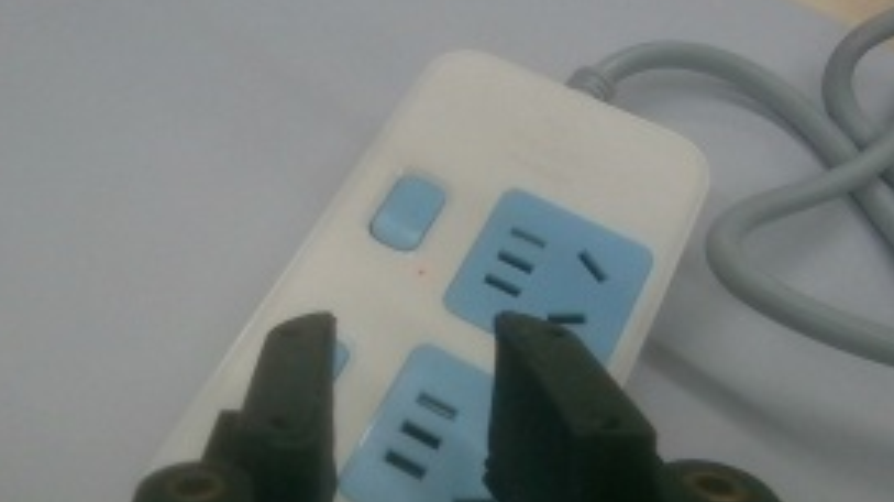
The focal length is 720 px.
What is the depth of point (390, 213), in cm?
15.4
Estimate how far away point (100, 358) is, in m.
0.171
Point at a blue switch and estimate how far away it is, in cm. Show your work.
Pixel: (407, 213)
Endpoints: (385, 198), (430, 226)
Size in pixels = √((430 − 385)² + (226 − 198)²) = 53 px
True size ≈ 1.2 cm
Distance from the camera = focal length × true size ÷ size in pixels = 720 × 1.2 ÷ 53 = 16.3 cm
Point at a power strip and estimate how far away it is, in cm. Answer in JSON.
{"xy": [516, 203], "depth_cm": 15.5}
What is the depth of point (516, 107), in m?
0.166
